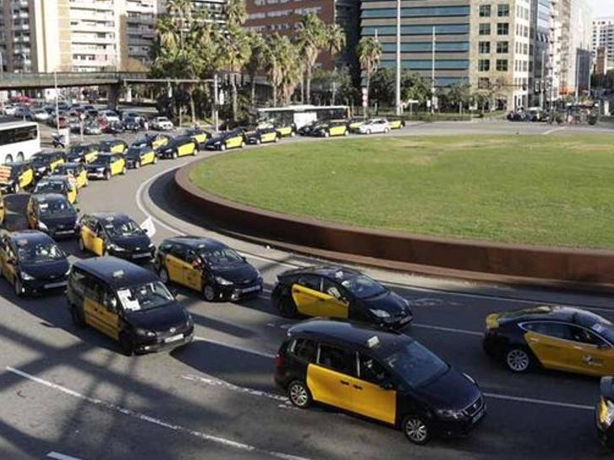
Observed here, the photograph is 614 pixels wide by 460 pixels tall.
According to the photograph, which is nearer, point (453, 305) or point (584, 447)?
point (584, 447)

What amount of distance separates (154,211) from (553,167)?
22518 millimetres

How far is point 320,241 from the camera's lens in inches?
1109

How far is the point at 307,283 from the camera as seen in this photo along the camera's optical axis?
66.1 ft

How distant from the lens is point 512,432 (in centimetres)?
1346

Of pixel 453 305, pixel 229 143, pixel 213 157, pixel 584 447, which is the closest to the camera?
pixel 584 447

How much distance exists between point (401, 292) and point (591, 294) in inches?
211

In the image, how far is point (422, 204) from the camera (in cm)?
3411

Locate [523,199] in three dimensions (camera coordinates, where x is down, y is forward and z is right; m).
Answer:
(-1.33, 34.58, 9.36)

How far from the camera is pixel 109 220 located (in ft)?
92.3

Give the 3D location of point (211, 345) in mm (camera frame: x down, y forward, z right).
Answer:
(2600, 18511, -2142)

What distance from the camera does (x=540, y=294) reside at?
74.6ft

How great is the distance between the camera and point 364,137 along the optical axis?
74.1m

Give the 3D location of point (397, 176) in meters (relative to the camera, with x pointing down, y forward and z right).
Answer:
(-2.85, 43.23, 4.86)

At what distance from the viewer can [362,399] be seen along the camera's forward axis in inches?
542

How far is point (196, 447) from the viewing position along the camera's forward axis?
13300 mm

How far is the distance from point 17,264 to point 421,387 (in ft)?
46.4

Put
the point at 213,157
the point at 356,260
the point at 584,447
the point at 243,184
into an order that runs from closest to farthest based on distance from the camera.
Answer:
the point at 584,447 < the point at 356,260 < the point at 243,184 < the point at 213,157

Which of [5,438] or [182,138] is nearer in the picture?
[5,438]

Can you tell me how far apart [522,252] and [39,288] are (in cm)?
1366

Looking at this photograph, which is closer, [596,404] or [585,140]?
[596,404]

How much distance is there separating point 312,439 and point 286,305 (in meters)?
7.16

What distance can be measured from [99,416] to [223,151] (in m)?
51.5
